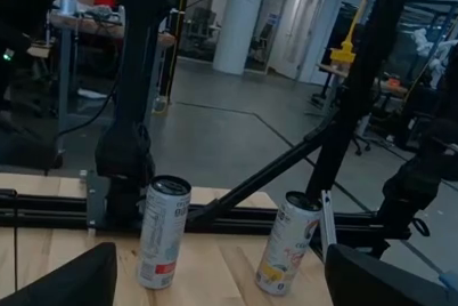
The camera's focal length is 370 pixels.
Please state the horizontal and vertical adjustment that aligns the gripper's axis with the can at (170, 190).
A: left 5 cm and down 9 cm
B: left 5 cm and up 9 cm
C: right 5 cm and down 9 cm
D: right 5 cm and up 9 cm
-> A
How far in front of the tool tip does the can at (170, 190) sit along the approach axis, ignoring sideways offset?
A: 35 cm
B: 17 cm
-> A
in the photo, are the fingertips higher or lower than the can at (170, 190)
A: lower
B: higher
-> A
